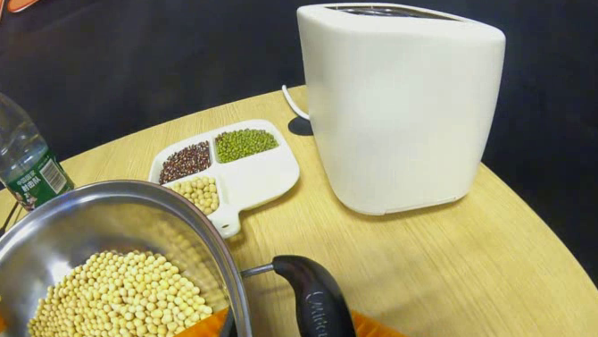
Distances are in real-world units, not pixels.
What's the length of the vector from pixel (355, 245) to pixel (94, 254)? approx. 8.3 inches
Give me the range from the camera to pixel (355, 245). approx. 7.4 inches
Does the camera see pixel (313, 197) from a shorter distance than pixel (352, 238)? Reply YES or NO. NO
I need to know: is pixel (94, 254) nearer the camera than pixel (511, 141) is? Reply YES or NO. YES
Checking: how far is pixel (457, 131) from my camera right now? approx. 6.1 inches
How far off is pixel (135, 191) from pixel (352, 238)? approx. 6.0 inches
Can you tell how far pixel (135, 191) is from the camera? approx. 6.4 inches
